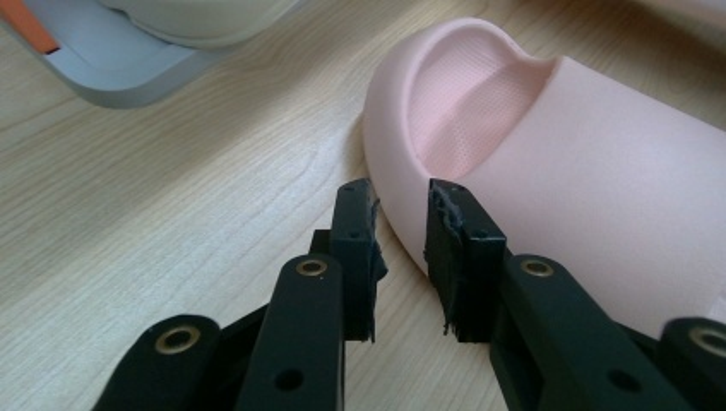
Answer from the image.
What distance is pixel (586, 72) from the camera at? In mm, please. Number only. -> 141
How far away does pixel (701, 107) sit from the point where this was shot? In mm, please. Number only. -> 250
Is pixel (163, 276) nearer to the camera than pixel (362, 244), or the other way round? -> pixel (362, 244)
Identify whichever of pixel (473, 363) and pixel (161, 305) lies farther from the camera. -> pixel (473, 363)
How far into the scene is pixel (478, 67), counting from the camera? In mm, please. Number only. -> 171
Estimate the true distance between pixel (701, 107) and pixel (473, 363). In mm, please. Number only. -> 248
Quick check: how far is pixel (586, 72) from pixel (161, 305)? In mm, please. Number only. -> 179
